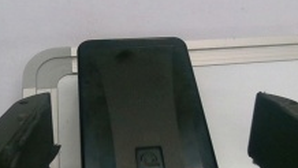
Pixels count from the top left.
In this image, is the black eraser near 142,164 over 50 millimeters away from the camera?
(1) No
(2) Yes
2

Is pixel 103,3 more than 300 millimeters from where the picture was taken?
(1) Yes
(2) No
2

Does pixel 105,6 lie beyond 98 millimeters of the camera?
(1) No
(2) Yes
2

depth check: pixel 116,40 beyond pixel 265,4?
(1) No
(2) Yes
1

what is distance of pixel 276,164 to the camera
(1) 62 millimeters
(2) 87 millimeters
2

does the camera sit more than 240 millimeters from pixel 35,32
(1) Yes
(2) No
2

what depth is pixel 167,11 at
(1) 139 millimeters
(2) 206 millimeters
2

